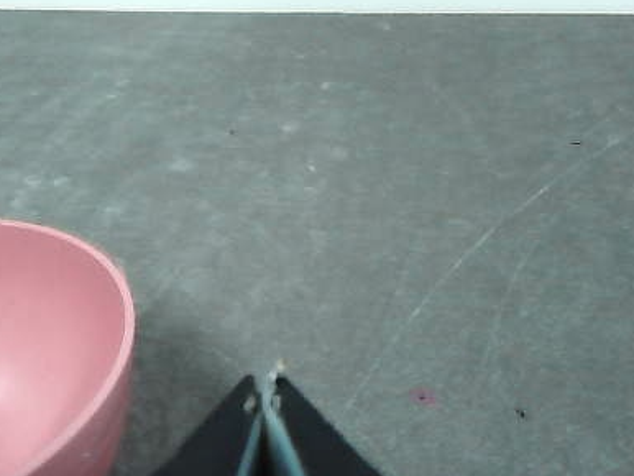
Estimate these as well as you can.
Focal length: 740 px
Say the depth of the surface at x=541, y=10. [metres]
roughly 0.738 m
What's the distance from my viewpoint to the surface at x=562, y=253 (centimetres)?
roughly 38.2 cm
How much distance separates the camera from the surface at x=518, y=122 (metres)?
roughly 0.518 m
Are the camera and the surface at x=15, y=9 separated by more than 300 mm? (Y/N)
Y
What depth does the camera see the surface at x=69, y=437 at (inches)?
roughly 6.9 in
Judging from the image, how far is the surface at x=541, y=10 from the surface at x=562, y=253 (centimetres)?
roughly 43.2 cm
